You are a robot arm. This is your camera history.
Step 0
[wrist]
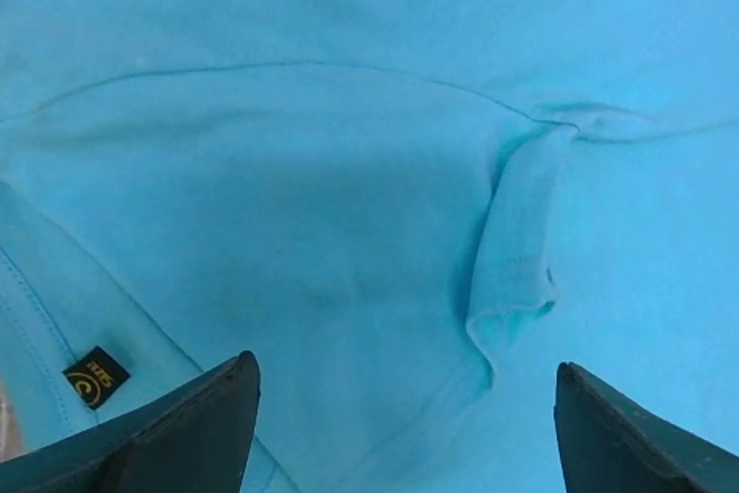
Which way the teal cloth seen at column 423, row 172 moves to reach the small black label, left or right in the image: left.
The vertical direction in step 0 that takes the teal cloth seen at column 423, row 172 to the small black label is down.
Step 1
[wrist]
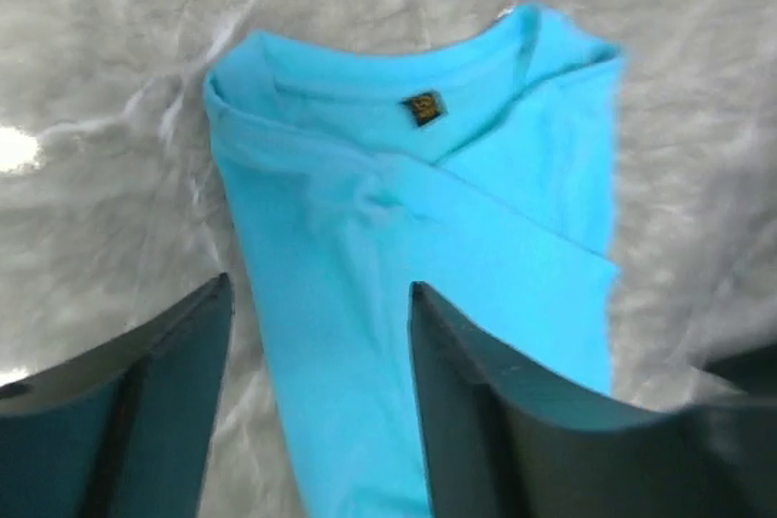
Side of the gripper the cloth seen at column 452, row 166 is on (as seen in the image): right
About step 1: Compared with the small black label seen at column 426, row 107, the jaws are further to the left in the image.
